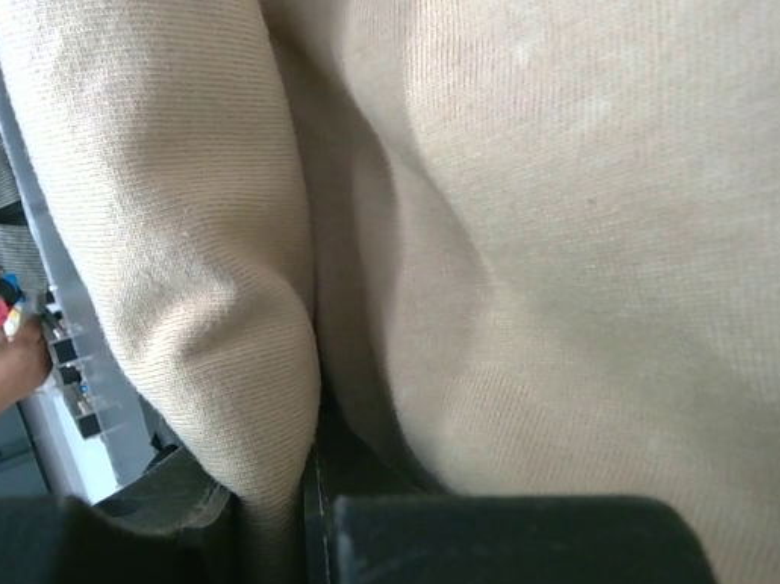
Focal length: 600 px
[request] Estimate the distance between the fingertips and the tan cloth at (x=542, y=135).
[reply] The gap is 9 centimeters.
